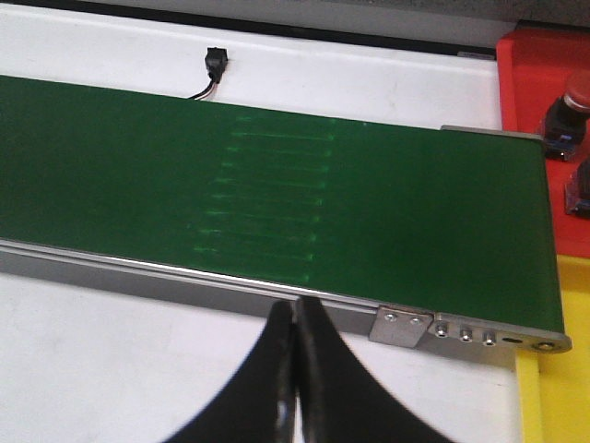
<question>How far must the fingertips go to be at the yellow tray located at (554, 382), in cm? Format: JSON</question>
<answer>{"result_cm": 28.2}</answer>
